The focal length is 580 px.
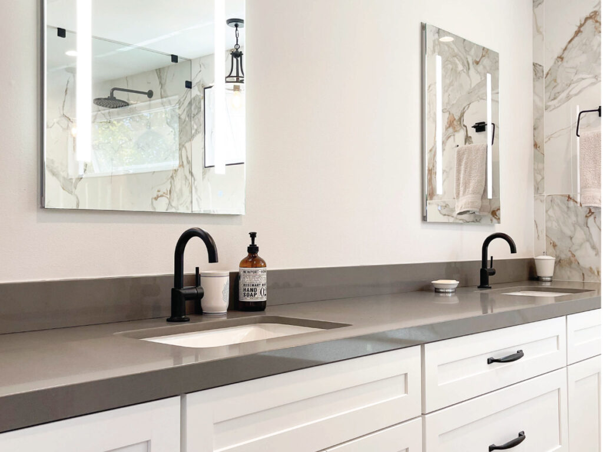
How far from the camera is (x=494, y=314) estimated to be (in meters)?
1.57

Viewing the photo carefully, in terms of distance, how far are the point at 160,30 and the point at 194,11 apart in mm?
135

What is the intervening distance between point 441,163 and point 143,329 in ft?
5.19

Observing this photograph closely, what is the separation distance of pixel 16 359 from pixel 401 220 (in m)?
1.58

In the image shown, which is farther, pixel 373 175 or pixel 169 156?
pixel 373 175

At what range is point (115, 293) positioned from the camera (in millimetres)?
1377

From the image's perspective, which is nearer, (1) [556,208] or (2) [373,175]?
(2) [373,175]

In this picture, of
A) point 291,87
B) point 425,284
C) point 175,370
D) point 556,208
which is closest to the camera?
point 175,370

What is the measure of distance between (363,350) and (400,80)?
1.38 metres

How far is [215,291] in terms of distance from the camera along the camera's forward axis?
1501mm

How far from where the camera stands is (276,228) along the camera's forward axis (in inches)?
70.6

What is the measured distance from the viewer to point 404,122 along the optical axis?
2.29 metres

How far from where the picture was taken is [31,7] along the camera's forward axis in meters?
1.29

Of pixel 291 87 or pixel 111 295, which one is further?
pixel 291 87

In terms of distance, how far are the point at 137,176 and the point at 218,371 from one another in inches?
27.0

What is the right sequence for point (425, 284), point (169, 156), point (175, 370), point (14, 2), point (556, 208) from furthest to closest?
point (556, 208) > point (425, 284) > point (169, 156) > point (14, 2) > point (175, 370)

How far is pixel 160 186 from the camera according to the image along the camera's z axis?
58.7 inches

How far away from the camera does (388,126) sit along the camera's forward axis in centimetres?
221

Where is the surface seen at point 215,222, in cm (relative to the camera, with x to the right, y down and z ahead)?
(-24, -1, 162)

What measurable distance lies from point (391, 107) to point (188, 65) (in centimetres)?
92

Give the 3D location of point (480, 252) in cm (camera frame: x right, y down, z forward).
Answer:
(82, 12, 267)

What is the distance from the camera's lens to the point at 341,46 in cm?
203

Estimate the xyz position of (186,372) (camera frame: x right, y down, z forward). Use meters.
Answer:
(-0.17, 0.22, 0.88)
